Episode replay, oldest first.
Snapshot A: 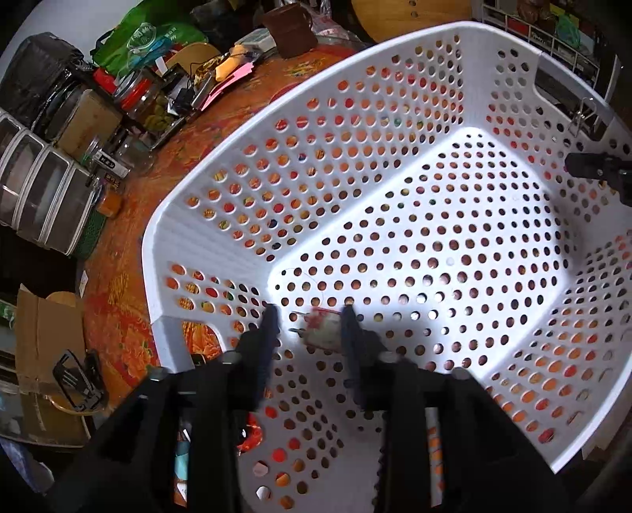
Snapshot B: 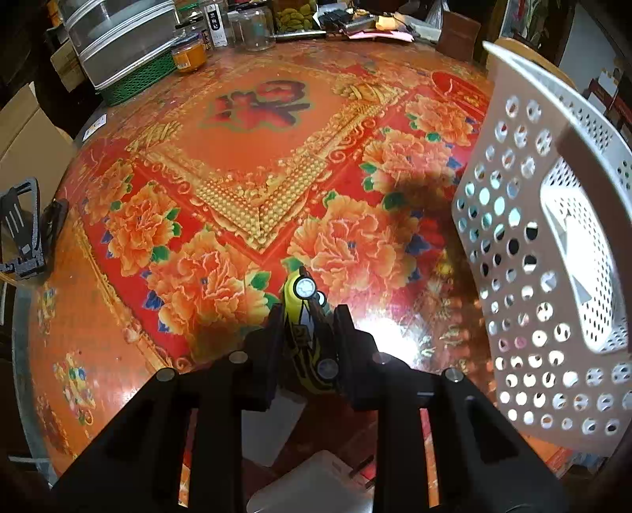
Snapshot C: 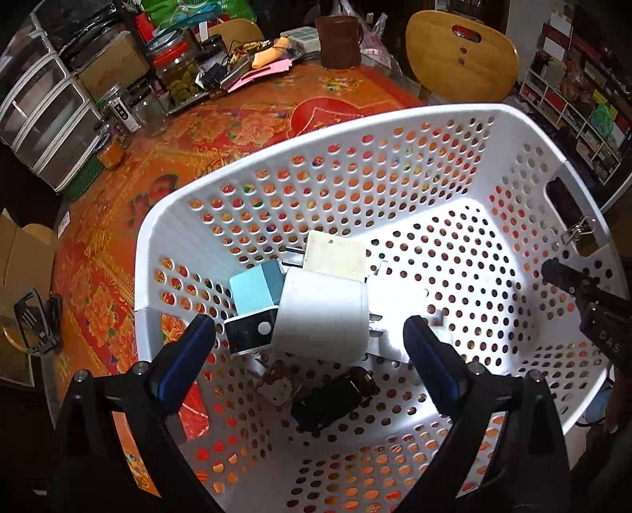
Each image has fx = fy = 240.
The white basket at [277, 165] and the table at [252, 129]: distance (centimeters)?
Approx. 26.6 cm.
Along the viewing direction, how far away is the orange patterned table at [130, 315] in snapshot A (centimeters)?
Approx. 31.5 cm.
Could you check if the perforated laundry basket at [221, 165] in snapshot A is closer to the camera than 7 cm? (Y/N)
N.
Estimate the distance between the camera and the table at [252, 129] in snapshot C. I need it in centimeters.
Approx. 35.7 cm.
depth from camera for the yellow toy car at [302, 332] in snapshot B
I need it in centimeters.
Approx. 10.5 cm.
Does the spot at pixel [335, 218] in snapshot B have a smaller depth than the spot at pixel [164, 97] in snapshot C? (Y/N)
Y.
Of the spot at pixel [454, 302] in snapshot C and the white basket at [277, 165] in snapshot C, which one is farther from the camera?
The spot at pixel [454, 302] in snapshot C.
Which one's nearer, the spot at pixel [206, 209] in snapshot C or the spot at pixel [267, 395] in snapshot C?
The spot at pixel [206, 209] in snapshot C.
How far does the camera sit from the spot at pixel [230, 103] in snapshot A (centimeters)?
Approx. 40.6 cm.
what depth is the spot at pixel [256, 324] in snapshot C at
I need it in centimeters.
Approx. 17.0 cm.
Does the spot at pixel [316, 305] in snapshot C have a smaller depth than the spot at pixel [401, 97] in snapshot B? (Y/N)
Y.
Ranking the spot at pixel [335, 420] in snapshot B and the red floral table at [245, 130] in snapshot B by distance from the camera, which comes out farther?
The red floral table at [245, 130] in snapshot B.
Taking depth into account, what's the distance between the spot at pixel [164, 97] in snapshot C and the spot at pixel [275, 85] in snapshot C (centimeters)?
Approx. 26.8 cm.
